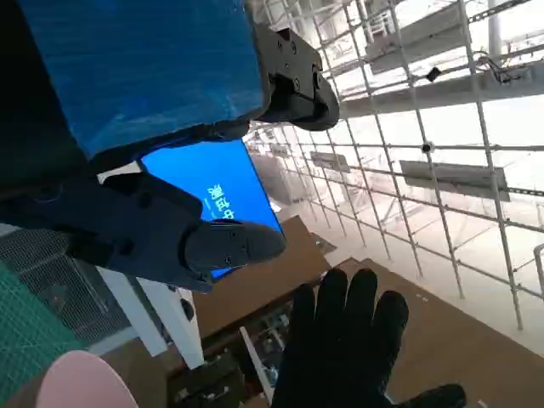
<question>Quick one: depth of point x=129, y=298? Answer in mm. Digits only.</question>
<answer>1055</answer>
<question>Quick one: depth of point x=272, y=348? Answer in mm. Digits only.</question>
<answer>3251</answer>
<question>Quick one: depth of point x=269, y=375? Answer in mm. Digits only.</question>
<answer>3018</answer>
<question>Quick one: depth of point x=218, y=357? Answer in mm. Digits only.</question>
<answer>3025</answer>
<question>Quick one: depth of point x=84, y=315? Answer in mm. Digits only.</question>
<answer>1268</answer>
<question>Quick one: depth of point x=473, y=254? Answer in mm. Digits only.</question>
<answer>3248</answer>
